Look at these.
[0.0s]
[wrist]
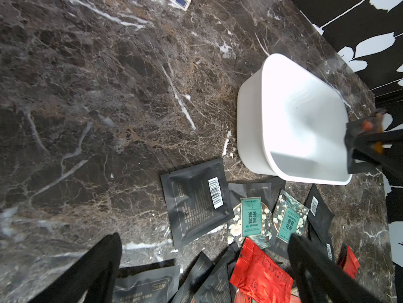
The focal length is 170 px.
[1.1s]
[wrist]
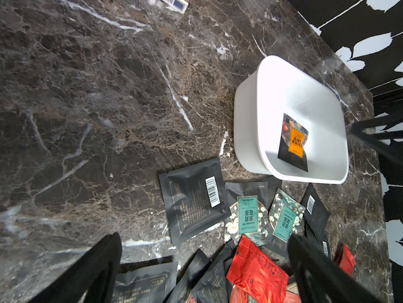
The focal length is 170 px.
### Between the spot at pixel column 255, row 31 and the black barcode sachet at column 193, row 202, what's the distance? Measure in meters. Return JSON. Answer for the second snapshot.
{"result_m": 0.319}

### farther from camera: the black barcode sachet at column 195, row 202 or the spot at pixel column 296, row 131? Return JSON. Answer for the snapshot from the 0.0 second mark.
{"result": "spot at pixel column 296, row 131"}

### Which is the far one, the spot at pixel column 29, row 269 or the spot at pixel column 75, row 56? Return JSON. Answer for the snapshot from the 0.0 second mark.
{"result": "spot at pixel column 75, row 56"}

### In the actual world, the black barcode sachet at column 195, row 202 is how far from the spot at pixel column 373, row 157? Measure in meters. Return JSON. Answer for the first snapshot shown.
{"result_m": 0.243}

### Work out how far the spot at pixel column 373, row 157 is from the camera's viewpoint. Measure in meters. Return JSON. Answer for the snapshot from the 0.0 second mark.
{"result_m": 0.218}

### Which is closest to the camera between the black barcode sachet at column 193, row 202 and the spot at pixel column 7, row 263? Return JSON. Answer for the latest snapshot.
{"result": "spot at pixel column 7, row 263"}

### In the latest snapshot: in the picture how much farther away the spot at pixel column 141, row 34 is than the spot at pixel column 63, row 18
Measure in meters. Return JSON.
{"result_m": 0.037}

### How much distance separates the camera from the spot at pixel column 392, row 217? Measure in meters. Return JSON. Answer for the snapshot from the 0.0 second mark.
{"result_m": 0.573}

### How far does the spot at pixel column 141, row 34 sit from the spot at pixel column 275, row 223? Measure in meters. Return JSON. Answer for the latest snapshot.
{"result_m": 0.321}

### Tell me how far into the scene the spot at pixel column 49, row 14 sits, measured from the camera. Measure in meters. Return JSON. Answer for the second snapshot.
{"result_m": 0.167}

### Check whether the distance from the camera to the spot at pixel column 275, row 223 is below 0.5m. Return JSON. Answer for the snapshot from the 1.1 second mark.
{"result": true}

